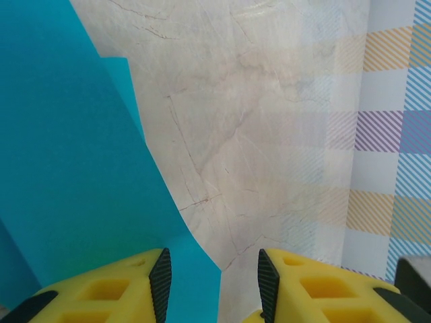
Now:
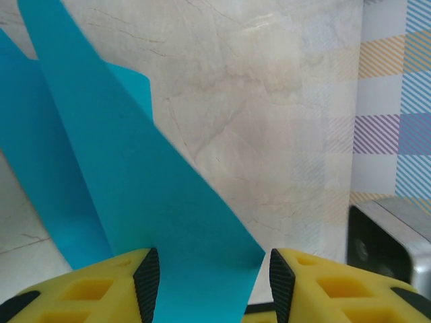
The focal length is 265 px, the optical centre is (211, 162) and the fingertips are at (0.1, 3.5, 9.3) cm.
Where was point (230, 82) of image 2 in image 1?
[243, 75]
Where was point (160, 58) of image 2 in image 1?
[160, 42]
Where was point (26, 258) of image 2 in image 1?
out of view
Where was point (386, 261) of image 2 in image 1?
out of view
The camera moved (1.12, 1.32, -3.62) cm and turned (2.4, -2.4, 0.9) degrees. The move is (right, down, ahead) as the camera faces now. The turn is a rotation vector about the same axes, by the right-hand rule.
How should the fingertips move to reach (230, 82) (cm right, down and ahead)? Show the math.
Match in image 1: (243, 75)
Lens distortion: small
Corrected for the turn = (243, 75) rotated by (-2.4, 2.4, -0.9) degrees = (253, 86)
Parallax in x = 253 - 230 = 23 px
Pixels from centre = 253 - 211 = 42 px
Depth = (focal length · move right - pixels from centre · move ahead) / parallax = (265 · 1.12 - 42 · (-3.62)) / 23 = (296.8 - (-152.04)) / 23 = 448.84 / 23 = 19.5 cm
Right of the camera = (x - centre x) · depth / focal length = (230 - 211) · 19.5 / 265 = 1.4 cm
Down from the camera = (y - centre y) · depth / focal length = (82 - 162) · 19.5 / 265 = -5.9 cm
Offset = (right, down, depth) - fingertips = (1.4, -5.9, 19.5) - (0.1, 3.5, 9.3) = (1.3, -9.4, 10.2) cm
Between the fingers? no
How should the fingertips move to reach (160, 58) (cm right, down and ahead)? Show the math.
Match in image 1: (160, 42)
Lens distortion: small
Corrected for the turn = (160, 42) rotated by (-2.4, 2.4, -0.9) degrees = (170, 57)
Parallax in x = 170 - 160 = 10 px
Pixels from centre = 170 - 211 = -41 px
Depth = (focal length · move right - pixels from centre · move ahead) / parallax = (265 · 1.12 - (-41) · (-3.62)) / 10 = (296.8 - 148.42) / 10 = 148.38 / 10 = 14.8 cm
Right of the camera = (x - centre x) · depth / focal length = (160 - 211) · 14.8 / 265 = -2.8 cm
Down from the camera = (y - centre y) · depth / focal length = (58 - 162) · 14.8 / 265 = -5.8 cm
Offset = (right, down, depth) - fingertips = (-2.8, -5.8, 14.8) - (0.1, 3.5, 9.3) = (-2.9, -9.3, 5.5) cm
Between the fingers? no
